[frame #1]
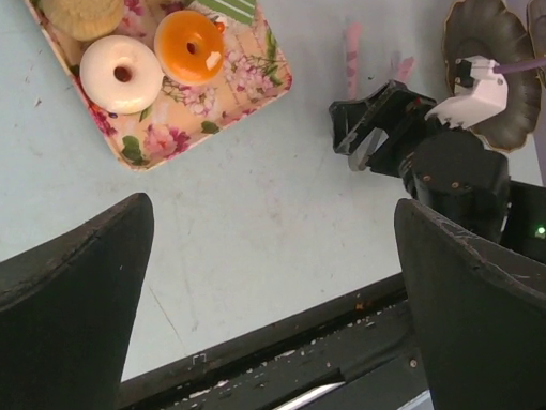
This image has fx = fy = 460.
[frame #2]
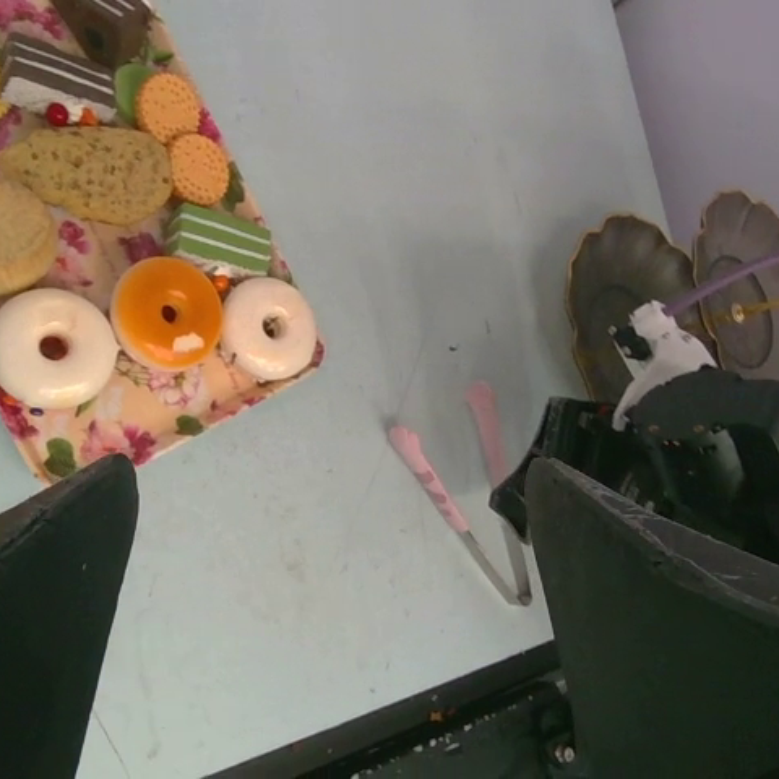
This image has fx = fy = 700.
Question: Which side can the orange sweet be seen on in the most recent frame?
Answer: Left.

